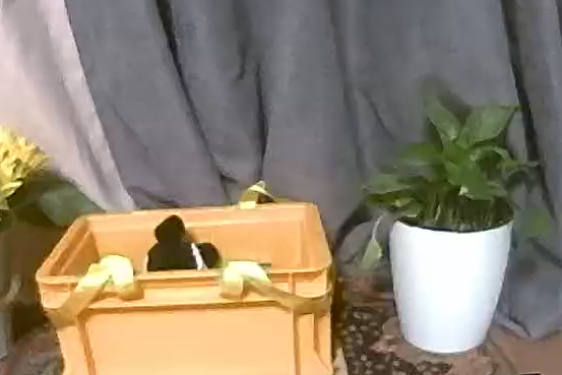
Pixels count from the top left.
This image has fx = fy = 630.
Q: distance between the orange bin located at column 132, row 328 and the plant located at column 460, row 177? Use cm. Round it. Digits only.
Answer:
36
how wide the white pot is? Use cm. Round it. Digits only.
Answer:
12
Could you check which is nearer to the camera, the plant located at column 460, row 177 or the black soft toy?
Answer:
plant
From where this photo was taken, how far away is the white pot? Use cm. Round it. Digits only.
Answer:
64
